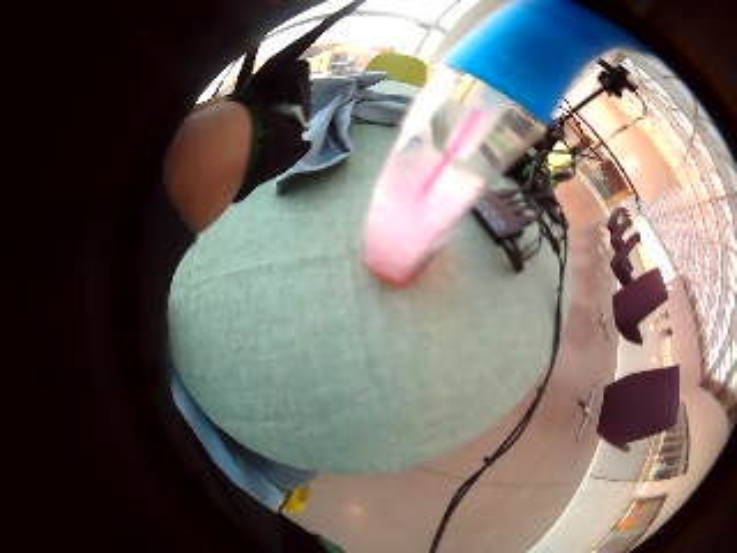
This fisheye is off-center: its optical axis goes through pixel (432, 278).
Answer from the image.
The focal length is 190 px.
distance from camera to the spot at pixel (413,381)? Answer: about 138 mm
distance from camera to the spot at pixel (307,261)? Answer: about 145 mm
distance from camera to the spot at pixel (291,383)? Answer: about 106 mm
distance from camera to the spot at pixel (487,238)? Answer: about 227 mm
